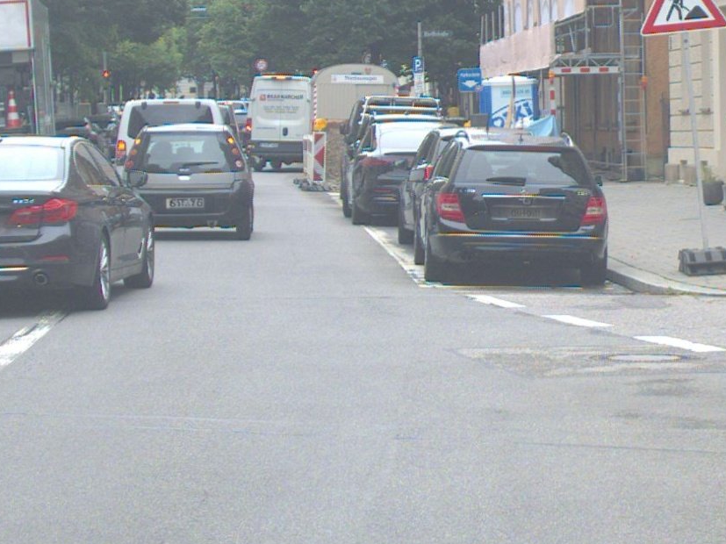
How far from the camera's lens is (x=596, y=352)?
1952 cm

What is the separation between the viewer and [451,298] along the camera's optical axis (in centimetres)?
2592

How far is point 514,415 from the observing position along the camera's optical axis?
15959 millimetres

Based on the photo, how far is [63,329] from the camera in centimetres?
2265

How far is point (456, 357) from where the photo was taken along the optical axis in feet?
63.7

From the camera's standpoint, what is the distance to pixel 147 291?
89.5 feet

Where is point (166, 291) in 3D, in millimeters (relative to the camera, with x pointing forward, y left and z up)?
(27109, 1769, -176)

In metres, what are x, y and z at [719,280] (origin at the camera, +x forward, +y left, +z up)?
(27.60, -3.28, -0.07)

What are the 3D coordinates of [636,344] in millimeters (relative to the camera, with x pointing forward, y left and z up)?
(20319, -1846, -489)

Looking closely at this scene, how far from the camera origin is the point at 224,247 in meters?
35.0

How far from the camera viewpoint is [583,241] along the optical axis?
28314mm

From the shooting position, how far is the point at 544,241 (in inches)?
1111
